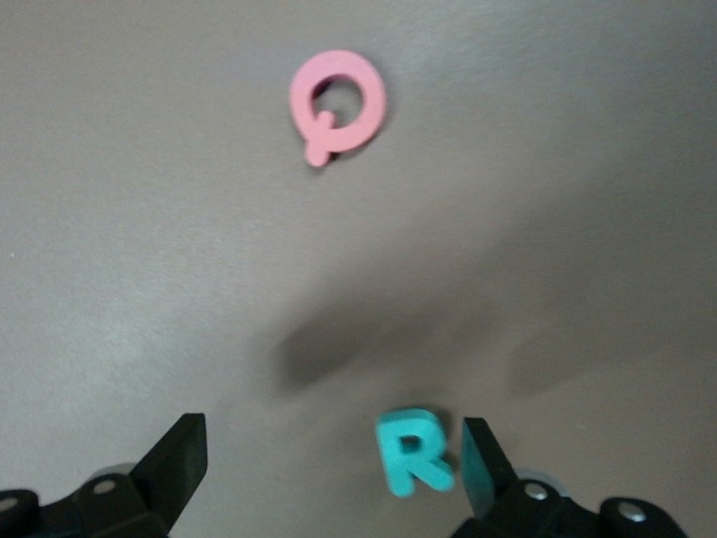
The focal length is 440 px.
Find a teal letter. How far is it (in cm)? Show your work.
Pixel: (409, 434)
Edges: (405, 410), (419, 478)
Apparent size = √((419 − 405)² + (478 − 410)²) = 69 px
Real size ≈ 2.9 cm
Depth = focal length × real size / apparent size = 440 × 2.9 / 69 = 18.5 cm
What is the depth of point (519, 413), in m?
0.17
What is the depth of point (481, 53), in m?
0.15
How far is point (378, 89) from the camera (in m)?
0.14
